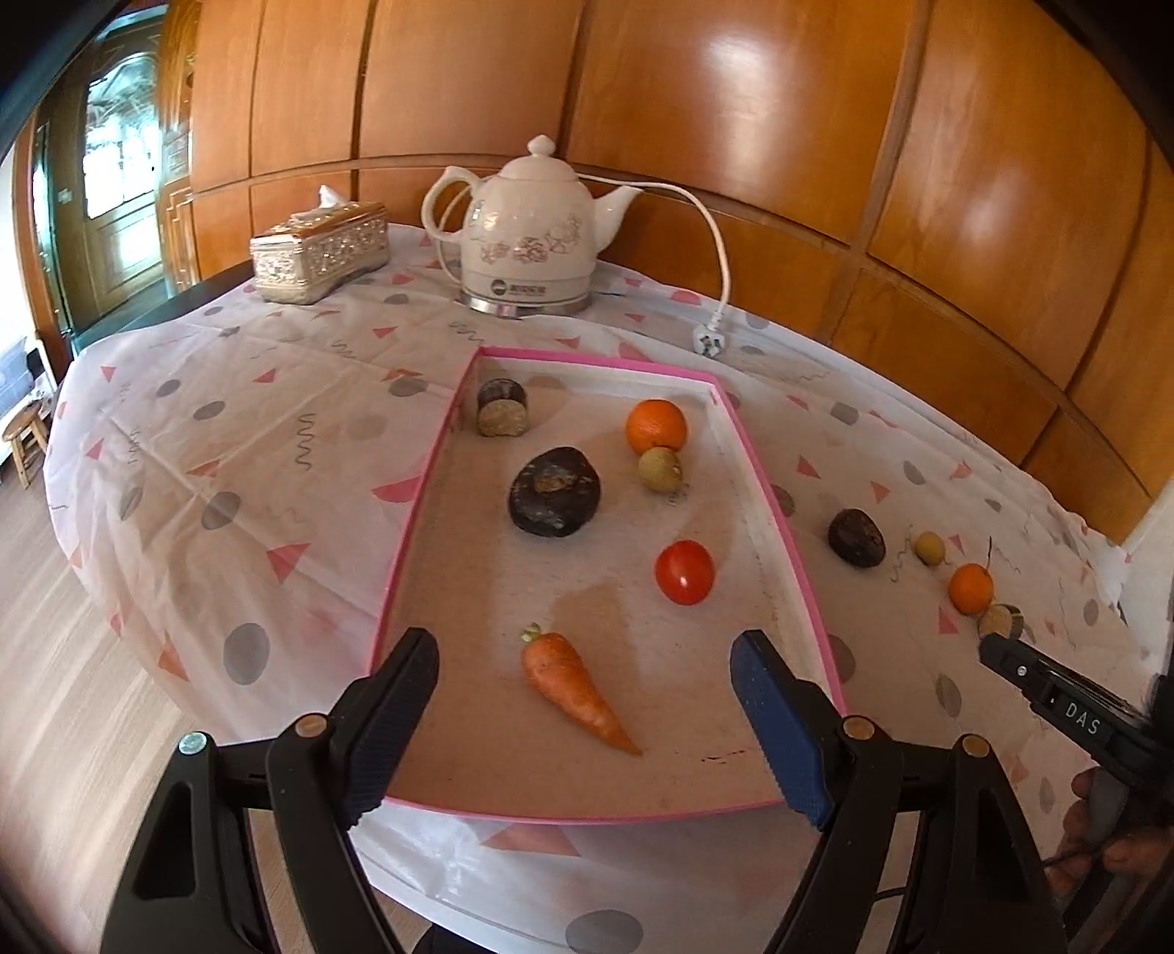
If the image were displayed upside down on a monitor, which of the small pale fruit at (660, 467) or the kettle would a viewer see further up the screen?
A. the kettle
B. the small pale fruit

B

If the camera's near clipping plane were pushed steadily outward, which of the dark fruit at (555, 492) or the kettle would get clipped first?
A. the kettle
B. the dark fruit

B

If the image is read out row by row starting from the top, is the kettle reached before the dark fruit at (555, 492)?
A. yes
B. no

A

